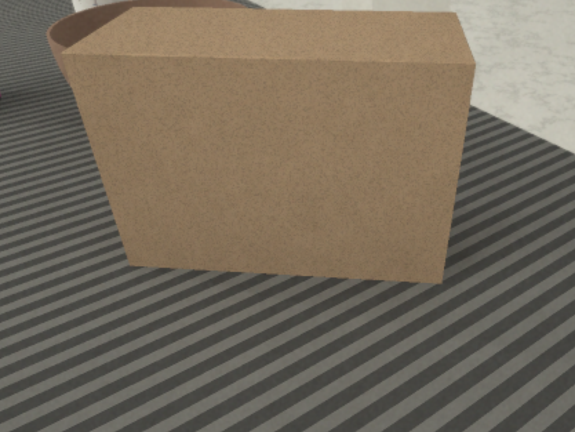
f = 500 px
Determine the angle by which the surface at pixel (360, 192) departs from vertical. 0 deg
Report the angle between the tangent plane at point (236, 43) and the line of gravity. 90 deg
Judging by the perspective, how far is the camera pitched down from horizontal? 37 deg
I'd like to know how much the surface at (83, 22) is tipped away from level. 87 deg
